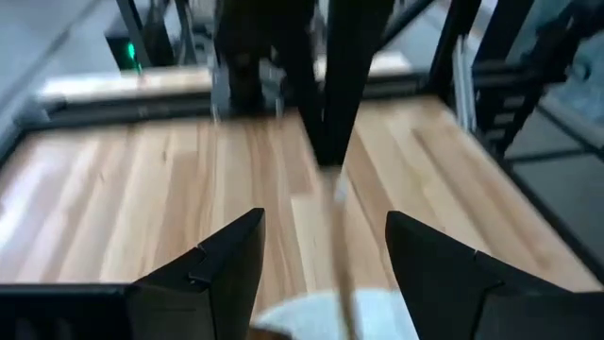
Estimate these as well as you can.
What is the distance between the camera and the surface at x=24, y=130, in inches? About 19.9 inches.
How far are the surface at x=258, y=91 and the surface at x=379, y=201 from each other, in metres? About 0.287 metres.
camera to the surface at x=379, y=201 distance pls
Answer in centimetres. About 41.4 centimetres.
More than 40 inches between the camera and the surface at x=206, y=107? No.
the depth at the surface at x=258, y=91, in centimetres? About 53.7 centimetres.
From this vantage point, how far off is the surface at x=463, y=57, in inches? About 20.7 inches.
